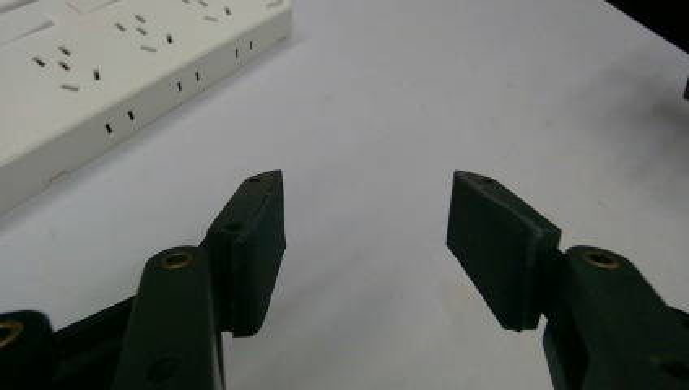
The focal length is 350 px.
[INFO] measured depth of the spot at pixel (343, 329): 15.9 centimetres
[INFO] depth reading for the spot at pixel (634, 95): 30.9 centimetres
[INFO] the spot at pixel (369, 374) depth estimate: 15.1 centimetres
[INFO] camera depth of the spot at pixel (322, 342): 15.4 centimetres
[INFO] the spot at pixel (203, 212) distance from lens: 17.3 centimetres
